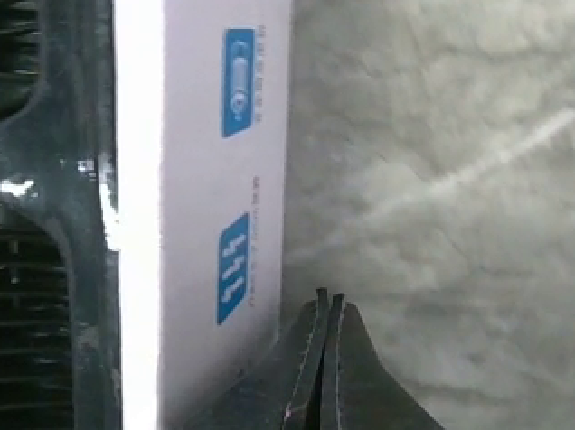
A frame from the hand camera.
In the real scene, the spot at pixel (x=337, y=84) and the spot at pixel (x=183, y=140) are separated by 5.0 cm, point to point.
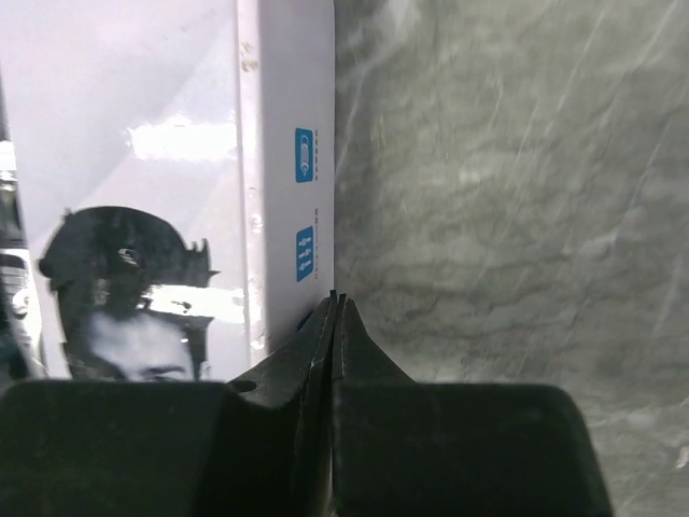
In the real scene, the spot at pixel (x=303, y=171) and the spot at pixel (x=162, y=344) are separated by 6.6 cm, point to point.
